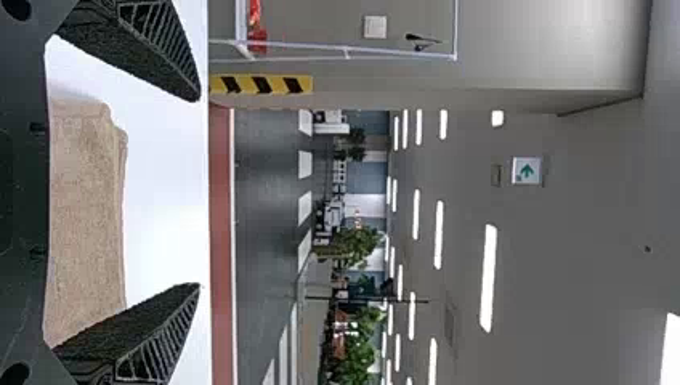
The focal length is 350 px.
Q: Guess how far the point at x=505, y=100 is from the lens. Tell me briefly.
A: 2.28 m, roughly.
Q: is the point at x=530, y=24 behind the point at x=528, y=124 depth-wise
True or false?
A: False.
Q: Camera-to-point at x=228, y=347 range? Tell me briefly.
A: Maybe 3.10 m.
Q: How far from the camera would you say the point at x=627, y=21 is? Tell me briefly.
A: Looks like 1.91 m.
